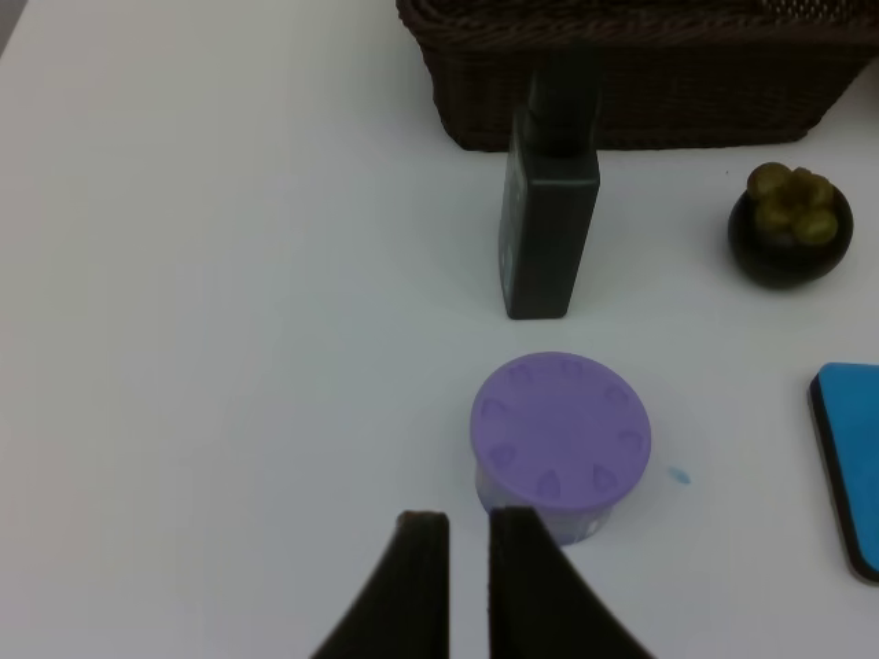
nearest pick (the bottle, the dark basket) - The bottle.
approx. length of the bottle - 5.4 inches.
